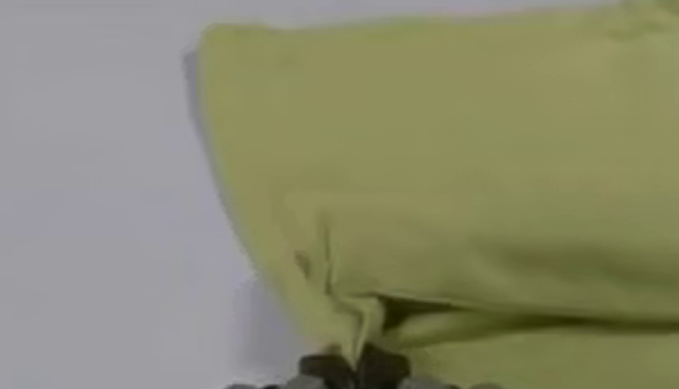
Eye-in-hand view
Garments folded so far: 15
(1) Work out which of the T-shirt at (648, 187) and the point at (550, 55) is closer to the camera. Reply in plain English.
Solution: Of the T-shirt at (648, 187) and the point at (550, 55), the shallower in depth is the T-shirt at (648, 187).
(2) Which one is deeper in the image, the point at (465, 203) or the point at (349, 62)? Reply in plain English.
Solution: Of the point at (349, 62) and the point at (465, 203), the more distant from the viewpoint is the point at (349, 62).
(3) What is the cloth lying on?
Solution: A pale, greyish surface
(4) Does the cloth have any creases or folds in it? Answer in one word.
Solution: Yes
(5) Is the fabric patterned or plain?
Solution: Plain, with no pattern
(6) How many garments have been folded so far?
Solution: So far, 15 garments have been folded.
